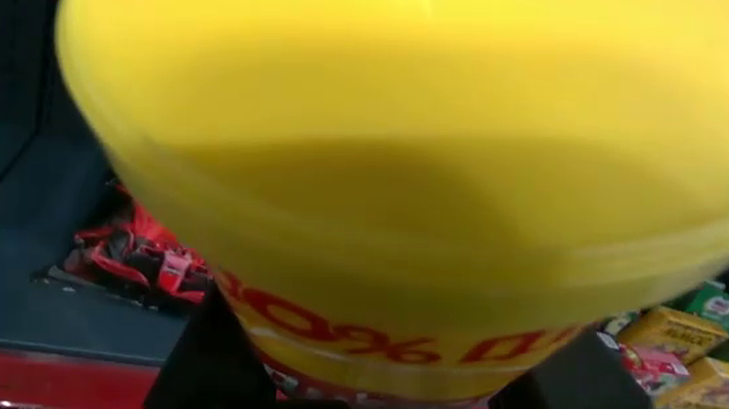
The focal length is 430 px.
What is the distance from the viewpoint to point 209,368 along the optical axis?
77 millimetres

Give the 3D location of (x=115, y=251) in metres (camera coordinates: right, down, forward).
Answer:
(-0.208, 0.039, 0.350)

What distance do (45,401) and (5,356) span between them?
0.151 ft

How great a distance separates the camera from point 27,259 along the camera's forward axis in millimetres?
366

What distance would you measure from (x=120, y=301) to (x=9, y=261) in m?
0.098

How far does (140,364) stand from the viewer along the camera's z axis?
1.142ft

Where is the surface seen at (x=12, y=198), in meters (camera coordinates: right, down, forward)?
(-0.346, -0.006, 0.406)

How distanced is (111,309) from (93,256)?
52mm

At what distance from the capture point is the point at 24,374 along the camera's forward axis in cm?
31.2

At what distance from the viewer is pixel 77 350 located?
0.332 metres

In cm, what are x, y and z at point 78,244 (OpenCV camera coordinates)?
(-24.3, 3.4, 35.3)

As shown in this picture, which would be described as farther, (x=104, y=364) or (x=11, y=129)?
(x=11, y=129)

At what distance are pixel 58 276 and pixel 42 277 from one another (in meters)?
0.020

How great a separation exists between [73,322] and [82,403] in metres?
0.065

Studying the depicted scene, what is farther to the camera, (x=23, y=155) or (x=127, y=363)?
(x=23, y=155)

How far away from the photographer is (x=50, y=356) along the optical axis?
0.319 meters

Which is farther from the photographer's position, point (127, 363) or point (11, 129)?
point (11, 129)

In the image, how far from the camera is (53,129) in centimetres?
49.1

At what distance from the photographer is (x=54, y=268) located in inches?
13.79

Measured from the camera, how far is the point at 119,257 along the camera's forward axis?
350mm

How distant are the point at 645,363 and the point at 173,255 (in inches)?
23.10
